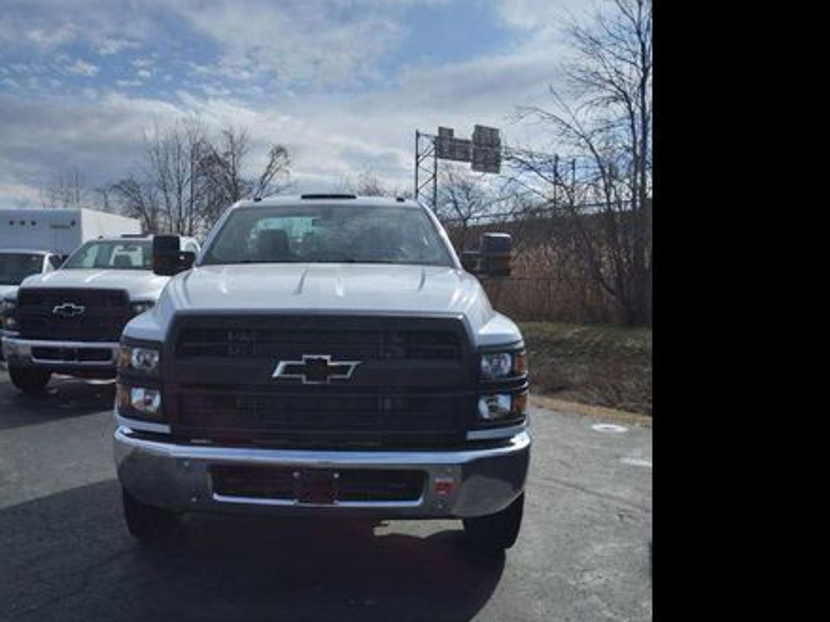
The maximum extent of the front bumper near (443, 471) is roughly 199 centimeters.
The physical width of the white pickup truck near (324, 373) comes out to 204 centimeters.
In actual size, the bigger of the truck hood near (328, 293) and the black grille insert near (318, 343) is the truck hood.
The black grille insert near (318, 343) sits 415 centimeters from the camera.
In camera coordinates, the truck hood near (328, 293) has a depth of 443 centimeters.
